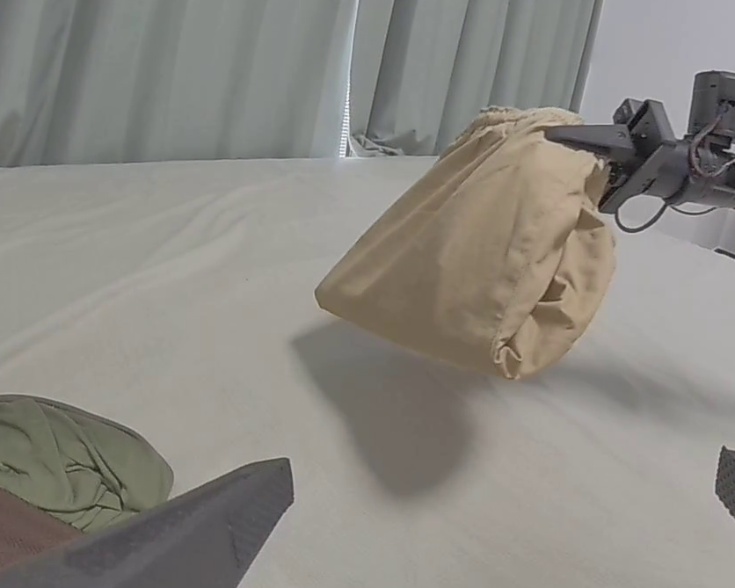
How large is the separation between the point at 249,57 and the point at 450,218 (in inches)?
43.98

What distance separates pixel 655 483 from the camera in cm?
33.6

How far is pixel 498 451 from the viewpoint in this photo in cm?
37.8

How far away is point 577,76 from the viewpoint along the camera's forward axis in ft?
6.292

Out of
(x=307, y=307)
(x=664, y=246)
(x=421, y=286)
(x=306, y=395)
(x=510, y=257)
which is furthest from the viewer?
(x=664, y=246)

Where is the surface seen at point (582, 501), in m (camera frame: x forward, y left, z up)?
(0.327, -0.163, -0.174)

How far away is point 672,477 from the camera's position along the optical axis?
34.0 cm

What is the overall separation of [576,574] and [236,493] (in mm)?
288

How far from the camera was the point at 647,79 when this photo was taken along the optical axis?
5.687 ft

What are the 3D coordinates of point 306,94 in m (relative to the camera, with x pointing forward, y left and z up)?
(1.310, 0.202, 0.585)

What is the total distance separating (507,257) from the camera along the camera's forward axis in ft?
0.873

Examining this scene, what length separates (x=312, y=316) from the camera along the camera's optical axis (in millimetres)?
547

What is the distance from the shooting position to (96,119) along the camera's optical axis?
1.029m

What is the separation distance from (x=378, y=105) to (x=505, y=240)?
4.500 feet

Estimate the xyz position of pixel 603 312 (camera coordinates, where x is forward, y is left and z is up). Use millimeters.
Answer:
(618, -346, -34)

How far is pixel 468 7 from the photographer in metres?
1.498

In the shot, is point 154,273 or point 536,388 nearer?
point 536,388

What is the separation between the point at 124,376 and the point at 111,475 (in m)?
0.143

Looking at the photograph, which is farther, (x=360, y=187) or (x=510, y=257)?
(x=360, y=187)

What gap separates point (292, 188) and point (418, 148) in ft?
2.553

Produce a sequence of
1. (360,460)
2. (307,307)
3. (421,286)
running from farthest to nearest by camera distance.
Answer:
(307,307), (360,460), (421,286)

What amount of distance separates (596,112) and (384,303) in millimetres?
2147

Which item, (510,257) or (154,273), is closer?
(510,257)
